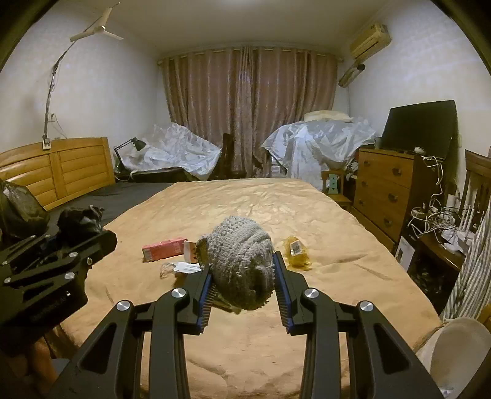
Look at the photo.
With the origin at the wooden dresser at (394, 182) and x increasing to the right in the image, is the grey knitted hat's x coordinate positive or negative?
negative
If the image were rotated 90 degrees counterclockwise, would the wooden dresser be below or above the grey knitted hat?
above
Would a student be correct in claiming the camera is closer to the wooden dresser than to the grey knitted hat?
no
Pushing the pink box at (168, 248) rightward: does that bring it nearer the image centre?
yes
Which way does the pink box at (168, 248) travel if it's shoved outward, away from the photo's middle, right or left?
left
